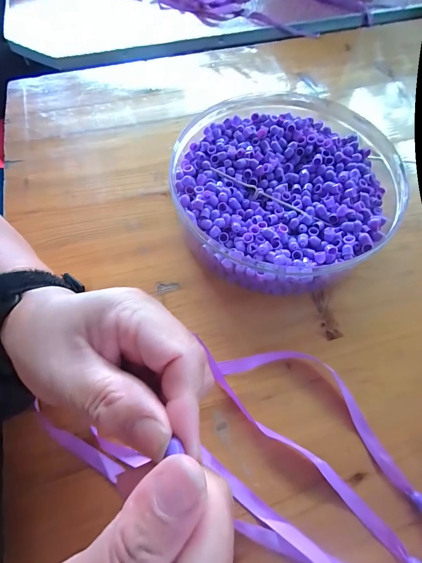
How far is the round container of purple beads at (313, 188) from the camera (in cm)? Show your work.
Edge pixels: (169, 189), (409, 189)
Real size ≈ 23.2 cm
Apparent size = 409 - 169 = 240 px
Focal length ≈ 290 px
Distance from the camera = focal length * real size / apparent size = 290 * 23.2 / 240 = 28.0 cm
